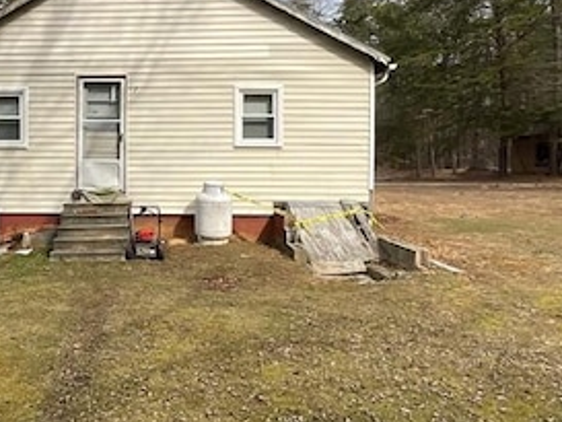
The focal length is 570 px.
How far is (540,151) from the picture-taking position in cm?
3442

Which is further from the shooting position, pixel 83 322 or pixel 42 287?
pixel 42 287

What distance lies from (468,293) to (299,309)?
7.21 feet

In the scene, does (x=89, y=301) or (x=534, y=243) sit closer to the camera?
(x=89, y=301)

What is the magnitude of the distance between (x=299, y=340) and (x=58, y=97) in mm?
6589

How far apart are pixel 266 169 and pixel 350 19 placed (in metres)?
30.3

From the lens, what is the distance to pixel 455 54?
31811mm

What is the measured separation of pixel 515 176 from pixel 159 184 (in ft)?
87.8

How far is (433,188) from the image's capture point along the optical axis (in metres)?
26.8

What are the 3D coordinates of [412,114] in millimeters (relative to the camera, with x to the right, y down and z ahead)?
(7155, -5743, 35713)

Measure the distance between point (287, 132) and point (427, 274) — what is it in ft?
11.5

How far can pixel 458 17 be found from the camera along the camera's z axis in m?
30.9

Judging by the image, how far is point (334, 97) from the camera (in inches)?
418

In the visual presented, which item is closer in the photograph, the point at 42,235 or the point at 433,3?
the point at 42,235

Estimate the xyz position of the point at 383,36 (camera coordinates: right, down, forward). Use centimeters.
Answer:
(559, -1028, 3506)

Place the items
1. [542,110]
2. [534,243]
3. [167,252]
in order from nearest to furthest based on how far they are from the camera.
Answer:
[167,252], [534,243], [542,110]

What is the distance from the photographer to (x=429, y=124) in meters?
35.2

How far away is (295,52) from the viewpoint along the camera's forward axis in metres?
10.4

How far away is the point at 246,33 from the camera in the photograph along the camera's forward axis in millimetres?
10257

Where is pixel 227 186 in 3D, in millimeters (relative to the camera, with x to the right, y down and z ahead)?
(-1020, -457, 10330)

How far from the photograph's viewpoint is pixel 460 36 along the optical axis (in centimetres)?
3128

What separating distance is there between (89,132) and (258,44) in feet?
11.3

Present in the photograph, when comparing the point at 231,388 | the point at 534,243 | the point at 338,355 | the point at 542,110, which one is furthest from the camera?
the point at 542,110
